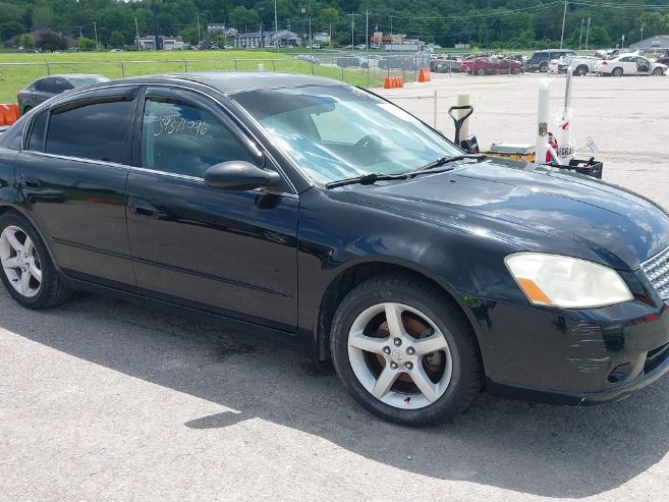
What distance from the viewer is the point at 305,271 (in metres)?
3.67

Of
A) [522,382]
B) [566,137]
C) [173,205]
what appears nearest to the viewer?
[522,382]

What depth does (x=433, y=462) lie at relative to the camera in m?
3.17

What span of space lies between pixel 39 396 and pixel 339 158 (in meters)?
2.09

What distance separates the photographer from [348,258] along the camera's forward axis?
3.49 m

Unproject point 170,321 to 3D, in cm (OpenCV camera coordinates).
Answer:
(-114, 49, 506)

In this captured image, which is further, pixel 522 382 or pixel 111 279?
pixel 111 279

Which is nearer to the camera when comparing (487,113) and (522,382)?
(522,382)

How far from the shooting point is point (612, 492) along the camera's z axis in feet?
9.54

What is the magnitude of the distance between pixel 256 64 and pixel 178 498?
50.6m

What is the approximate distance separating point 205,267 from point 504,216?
1.70 metres

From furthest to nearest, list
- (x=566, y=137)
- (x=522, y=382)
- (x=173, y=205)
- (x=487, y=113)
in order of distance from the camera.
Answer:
(x=487, y=113) → (x=566, y=137) → (x=173, y=205) → (x=522, y=382)

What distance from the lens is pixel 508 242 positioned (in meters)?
3.17

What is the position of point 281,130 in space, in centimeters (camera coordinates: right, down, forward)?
(-29, -66, 404)

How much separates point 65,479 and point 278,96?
2.39 m

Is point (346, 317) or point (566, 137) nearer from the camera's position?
point (346, 317)

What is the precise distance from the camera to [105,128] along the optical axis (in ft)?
15.3

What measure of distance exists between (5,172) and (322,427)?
10.2ft

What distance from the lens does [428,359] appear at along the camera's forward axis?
3.42 m

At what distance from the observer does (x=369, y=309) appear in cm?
347

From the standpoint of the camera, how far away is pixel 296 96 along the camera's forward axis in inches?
173

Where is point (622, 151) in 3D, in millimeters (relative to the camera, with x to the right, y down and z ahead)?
(5229, -1810, 13140)

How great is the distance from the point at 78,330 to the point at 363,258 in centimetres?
242
